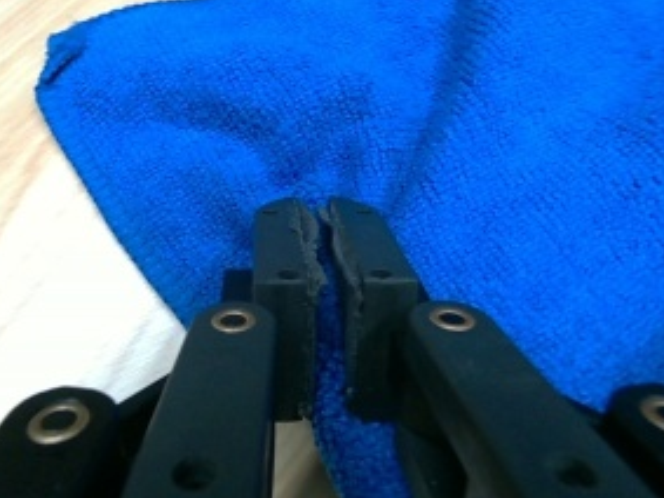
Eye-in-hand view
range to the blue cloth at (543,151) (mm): 114
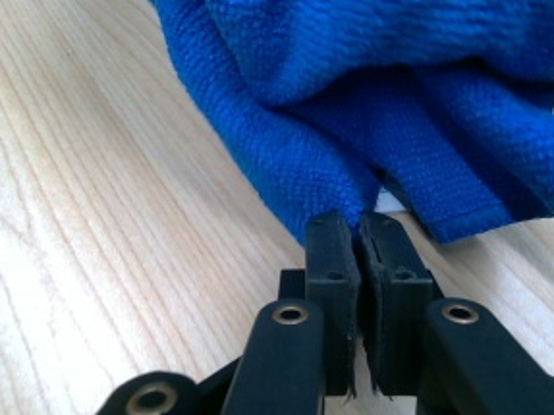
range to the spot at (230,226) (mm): 120
